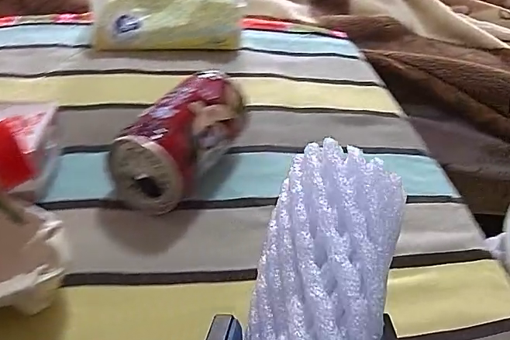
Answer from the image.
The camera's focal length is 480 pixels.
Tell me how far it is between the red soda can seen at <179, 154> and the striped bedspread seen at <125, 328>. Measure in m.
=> 0.090
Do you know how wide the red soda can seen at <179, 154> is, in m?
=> 0.045
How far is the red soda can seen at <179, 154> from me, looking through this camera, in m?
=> 0.233
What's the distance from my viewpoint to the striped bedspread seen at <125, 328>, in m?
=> 0.199
